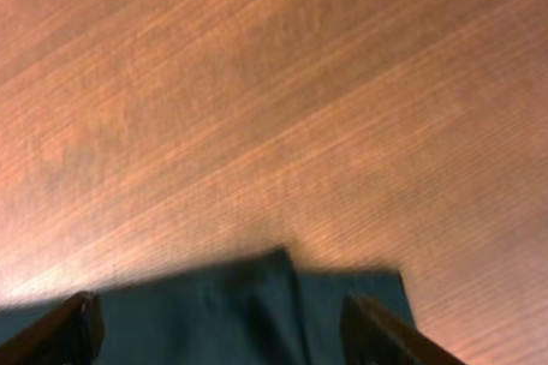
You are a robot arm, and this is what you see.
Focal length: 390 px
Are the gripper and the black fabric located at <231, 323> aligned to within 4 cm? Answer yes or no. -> no
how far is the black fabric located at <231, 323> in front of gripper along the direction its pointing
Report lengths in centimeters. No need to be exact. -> 6 cm
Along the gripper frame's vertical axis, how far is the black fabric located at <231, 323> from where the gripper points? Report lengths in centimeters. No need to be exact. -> 7 cm down
